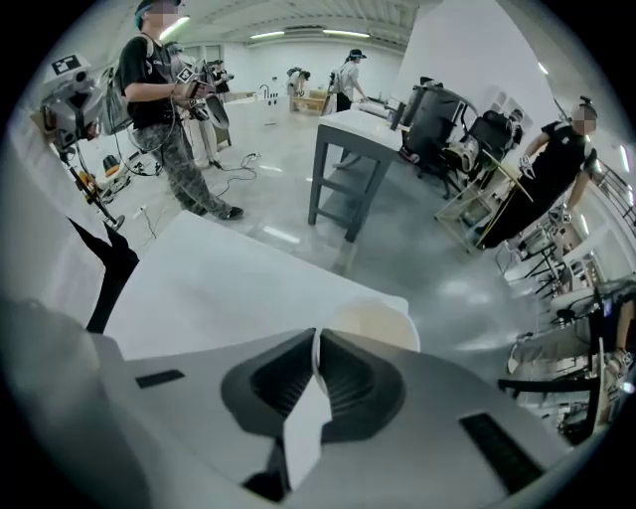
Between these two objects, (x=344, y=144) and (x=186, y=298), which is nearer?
(x=186, y=298)

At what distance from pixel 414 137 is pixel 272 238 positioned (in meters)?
1.972

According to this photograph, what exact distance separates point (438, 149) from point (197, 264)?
2.141 metres

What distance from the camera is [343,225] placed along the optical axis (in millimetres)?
1296

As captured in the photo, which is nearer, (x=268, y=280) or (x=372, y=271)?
(x=268, y=280)

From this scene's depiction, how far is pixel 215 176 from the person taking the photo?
1.483m

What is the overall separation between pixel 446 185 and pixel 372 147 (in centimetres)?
144.1

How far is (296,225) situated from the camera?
4.058 ft

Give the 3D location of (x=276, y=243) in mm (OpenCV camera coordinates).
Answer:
(-325, -95, 1128)

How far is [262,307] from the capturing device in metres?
0.161

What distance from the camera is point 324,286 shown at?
0.179 meters

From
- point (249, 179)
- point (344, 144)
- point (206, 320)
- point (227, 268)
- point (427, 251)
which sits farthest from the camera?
point (249, 179)

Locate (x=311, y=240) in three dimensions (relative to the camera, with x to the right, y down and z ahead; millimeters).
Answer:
(-59, -121, 1180)

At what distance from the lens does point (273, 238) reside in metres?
1.147

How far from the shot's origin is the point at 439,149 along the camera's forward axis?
44.74 inches

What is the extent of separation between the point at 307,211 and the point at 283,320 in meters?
1.265

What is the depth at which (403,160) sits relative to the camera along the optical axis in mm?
1601

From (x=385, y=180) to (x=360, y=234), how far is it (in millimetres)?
767

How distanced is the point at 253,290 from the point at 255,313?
27 millimetres

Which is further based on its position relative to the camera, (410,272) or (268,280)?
(410,272)

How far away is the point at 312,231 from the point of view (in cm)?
122.4

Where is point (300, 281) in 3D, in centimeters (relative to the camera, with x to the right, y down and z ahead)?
(-2.2, 3.2, 17.9)

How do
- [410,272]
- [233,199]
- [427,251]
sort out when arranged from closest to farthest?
[410,272] → [427,251] → [233,199]
